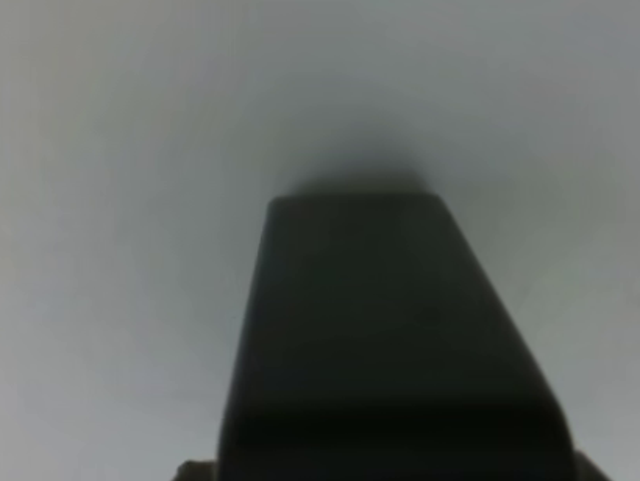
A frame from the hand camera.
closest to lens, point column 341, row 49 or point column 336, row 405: point column 336, row 405
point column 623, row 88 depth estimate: 17.4 centimetres
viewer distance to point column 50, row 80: 17.4 centimetres
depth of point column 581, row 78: 17.3 centimetres
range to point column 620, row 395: 19.1 centimetres
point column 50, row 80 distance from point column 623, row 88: 10.4 centimetres
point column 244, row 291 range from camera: 18.5 centimetres
